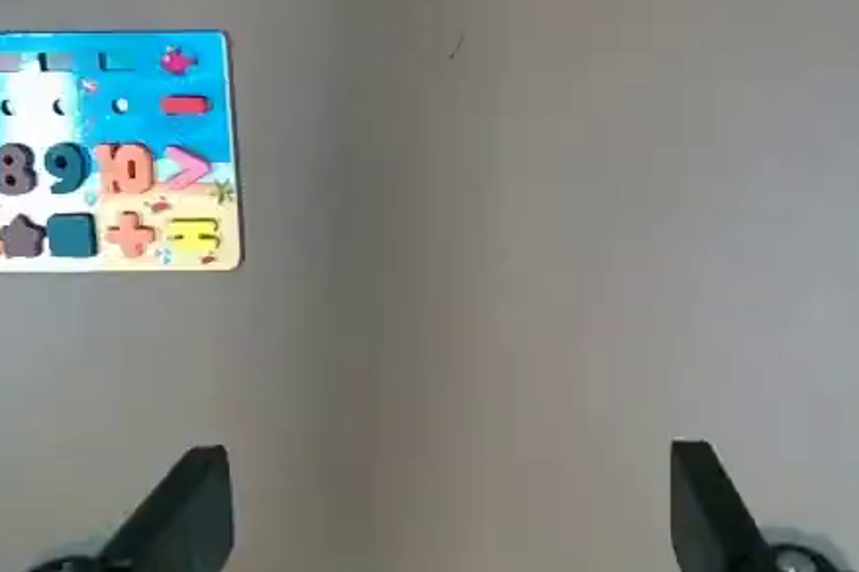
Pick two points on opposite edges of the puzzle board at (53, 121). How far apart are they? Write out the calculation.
Real size: about 18.0 cm
Edge pixels: (52, 35), (55, 272)
Apparent size = sqrt((55 - 52)^2 + (272 - 35)^2) = 237 px
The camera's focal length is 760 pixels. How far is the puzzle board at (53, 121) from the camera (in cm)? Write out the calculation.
Distance = focal length * real size / apparent size = 760 * 18.0 / 237 = 57.7 cm
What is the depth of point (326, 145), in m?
0.56
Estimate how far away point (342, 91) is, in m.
0.56
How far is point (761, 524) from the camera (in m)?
0.61
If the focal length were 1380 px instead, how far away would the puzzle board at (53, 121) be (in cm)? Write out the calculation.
Distance = focal length * real size / apparent size = 1380 * 18.0 / 237 = 104.8 cm
